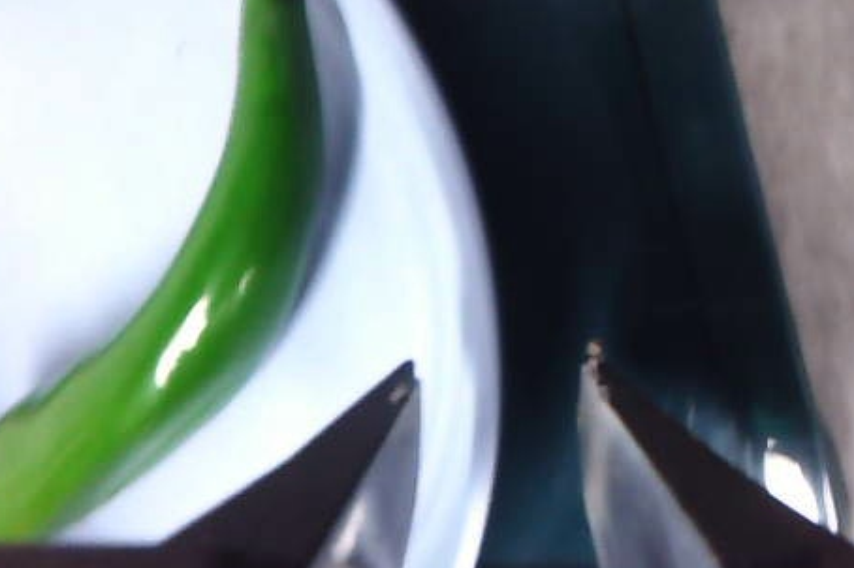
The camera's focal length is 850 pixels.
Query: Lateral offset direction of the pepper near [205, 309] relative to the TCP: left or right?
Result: left
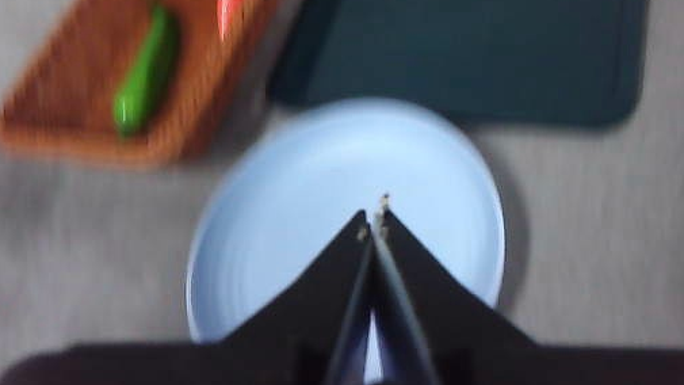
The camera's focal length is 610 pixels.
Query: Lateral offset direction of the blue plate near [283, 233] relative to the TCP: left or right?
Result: left
